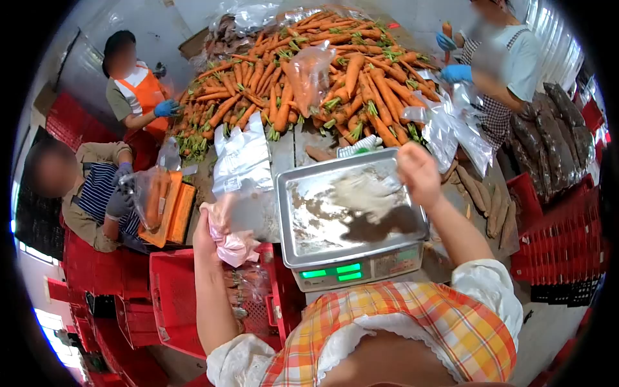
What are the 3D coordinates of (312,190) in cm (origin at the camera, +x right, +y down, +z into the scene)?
(-0.5, -0.6, 48.8)

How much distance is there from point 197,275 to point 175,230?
397 millimetres

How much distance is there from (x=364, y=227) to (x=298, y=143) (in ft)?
1.287

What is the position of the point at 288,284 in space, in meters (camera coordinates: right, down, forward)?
(-0.106, 0.379, 0.752)

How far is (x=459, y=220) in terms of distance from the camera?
0.864 feet

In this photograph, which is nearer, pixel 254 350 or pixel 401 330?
pixel 401 330

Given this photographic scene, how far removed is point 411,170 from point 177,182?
0.722 m

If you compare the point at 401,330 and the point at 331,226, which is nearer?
the point at 401,330

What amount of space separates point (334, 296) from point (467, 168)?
2.010 feet

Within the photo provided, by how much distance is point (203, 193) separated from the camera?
68.2 cm

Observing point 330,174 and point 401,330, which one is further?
point 330,174

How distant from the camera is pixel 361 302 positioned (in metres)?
0.265

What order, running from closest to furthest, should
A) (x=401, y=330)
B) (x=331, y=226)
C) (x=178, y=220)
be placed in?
(x=401, y=330) → (x=331, y=226) → (x=178, y=220)

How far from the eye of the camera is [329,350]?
19.0 centimetres

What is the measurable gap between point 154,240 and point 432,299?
841mm

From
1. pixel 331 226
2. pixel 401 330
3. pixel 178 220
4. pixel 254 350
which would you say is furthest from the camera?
pixel 178 220

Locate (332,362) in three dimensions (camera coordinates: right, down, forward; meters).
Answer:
(0.022, 0.202, 0.171)

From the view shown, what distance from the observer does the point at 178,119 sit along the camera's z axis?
2.516ft

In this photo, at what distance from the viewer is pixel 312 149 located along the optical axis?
0.650m

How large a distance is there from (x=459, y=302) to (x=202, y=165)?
88.4 cm

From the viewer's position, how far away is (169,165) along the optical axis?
763 millimetres

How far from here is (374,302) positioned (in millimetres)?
251

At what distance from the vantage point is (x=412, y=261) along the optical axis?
0.441 meters
